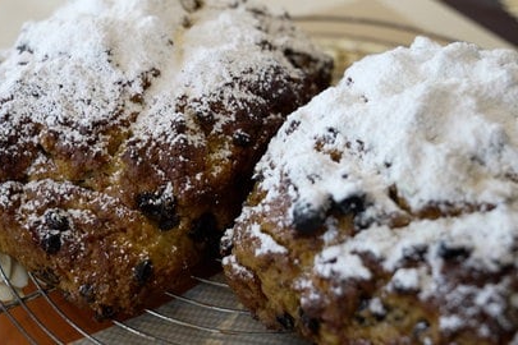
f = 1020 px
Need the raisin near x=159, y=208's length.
1.4 centimeters.
